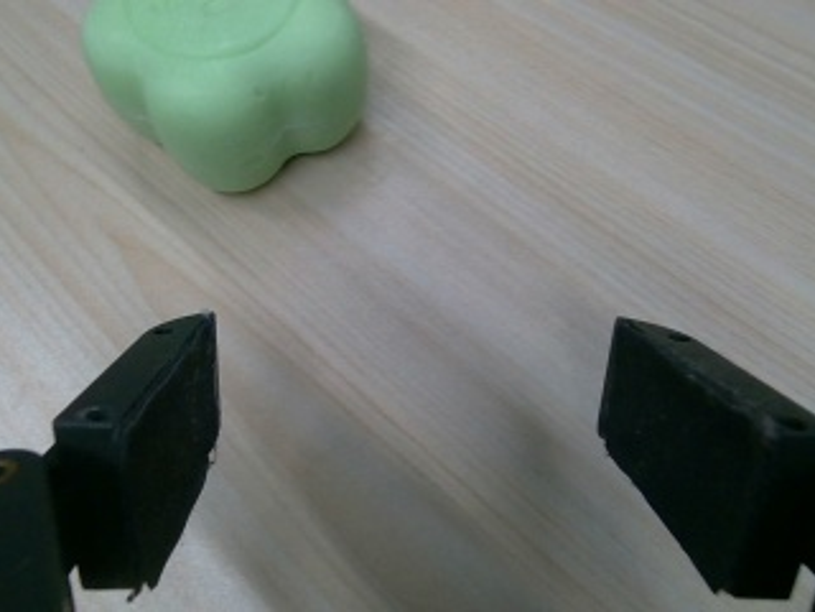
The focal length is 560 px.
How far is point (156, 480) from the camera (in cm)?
7.1
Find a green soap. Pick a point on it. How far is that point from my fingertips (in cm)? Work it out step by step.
Where the fingertips would meet: at (399, 337), depth ≈ 11.2 cm
Green soap: at (233, 82), depth ≈ 11.5 cm
Ahead = object depth - fingertip depth = 11.5 - 11.2 = 0.3 cm
Right of the fingertips ≈ -3.4 cm
Down from the fingertips ≈ -5.3 cm
Total distance = sqrt(ahead^2 + right^2 + down^2) = sqrt(0.3^2 + (-3.4)^2 + (-5.3)^2) = 6.3 cm
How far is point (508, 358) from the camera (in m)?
0.13
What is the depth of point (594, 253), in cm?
13.5
